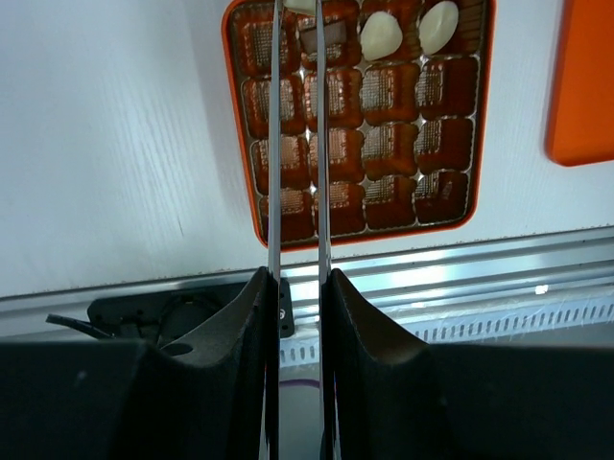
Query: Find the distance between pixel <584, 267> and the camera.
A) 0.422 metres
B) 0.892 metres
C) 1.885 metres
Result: A) 0.422 metres
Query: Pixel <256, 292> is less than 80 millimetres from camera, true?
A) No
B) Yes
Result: A) No
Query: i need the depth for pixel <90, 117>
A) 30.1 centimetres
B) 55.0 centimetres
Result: A) 30.1 centimetres
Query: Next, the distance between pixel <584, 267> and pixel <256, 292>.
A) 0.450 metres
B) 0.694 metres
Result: A) 0.450 metres
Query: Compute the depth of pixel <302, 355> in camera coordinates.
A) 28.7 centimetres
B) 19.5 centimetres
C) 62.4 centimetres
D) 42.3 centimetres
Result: D) 42.3 centimetres
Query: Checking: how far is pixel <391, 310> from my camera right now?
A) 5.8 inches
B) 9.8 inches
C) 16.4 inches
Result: C) 16.4 inches
